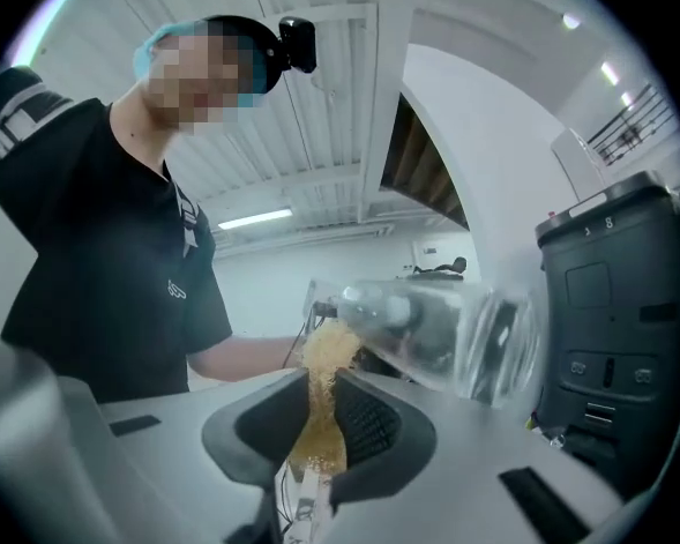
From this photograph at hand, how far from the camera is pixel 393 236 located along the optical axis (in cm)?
355.4

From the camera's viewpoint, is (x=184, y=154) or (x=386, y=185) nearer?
(x=184, y=154)

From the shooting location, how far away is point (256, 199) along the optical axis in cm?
223.8

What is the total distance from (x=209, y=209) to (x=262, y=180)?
968 millimetres

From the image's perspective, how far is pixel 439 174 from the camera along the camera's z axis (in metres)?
1.822

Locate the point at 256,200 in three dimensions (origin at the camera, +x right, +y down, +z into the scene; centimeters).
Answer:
(-117.8, -105.3, 226.7)

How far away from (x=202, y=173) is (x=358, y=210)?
2277 mm

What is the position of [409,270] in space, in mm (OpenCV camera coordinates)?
(1390, -33, 3401)

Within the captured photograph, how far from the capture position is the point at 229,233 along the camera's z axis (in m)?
3.194

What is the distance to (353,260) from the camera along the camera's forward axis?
11.513 feet

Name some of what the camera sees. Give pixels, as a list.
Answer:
- yellow scrub sponge [327, 362]
- clear glass cup [450, 330]

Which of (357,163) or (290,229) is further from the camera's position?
(290,229)

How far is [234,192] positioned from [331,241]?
2.040 metres

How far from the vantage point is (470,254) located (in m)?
3.325

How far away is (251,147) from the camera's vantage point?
1.543m

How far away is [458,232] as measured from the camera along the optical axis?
344.3cm

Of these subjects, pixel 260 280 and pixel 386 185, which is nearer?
pixel 386 185

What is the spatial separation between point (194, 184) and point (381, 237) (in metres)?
3.344
